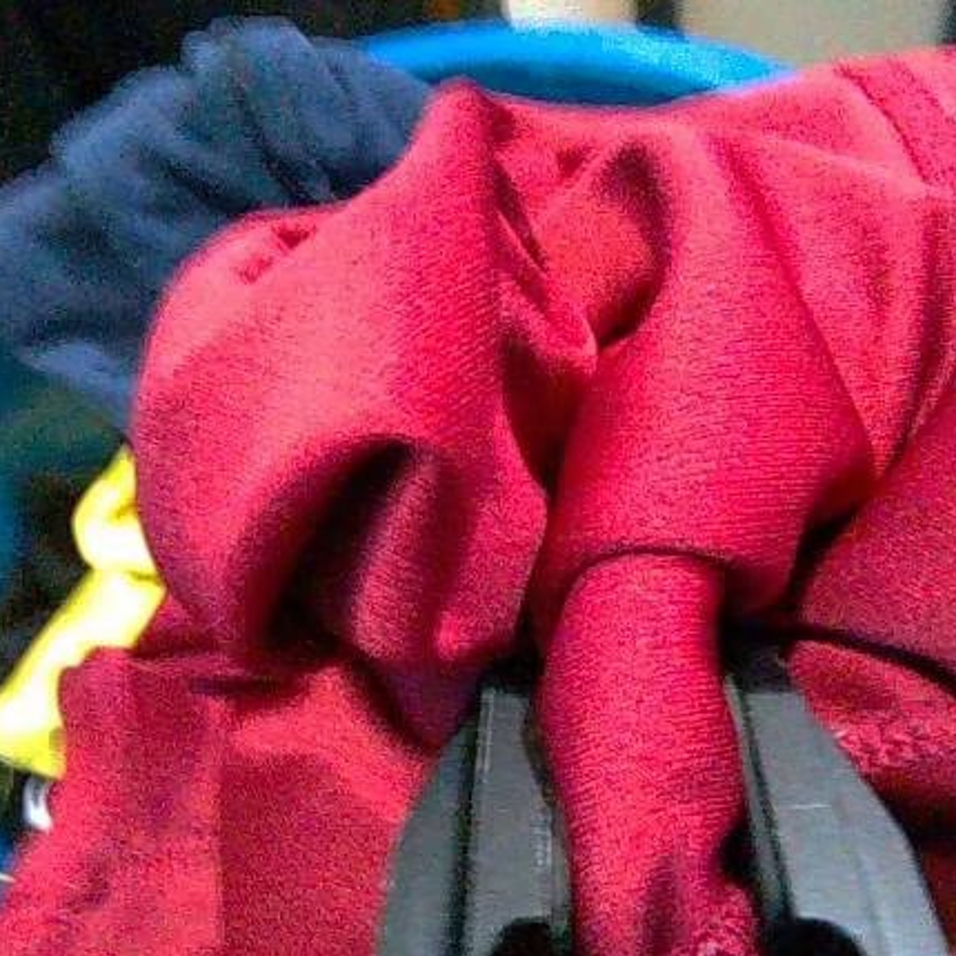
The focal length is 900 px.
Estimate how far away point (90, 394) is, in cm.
23.6
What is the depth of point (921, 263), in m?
0.096
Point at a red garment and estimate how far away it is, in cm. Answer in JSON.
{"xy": [852, 354], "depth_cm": 9.5}
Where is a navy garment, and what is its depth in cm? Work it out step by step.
Location: (270, 116)
Endpoints: (10, 345), (322, 41)
Size in pixels = √((322 − 10)² + (345 − 41)²) = 436 px
Real size ≈ 11.3 cm
Depth = focal length × real size ÷ size in pixels = 900 × 11.3 ÷ 436 = 23.3 cm
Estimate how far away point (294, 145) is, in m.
0.227
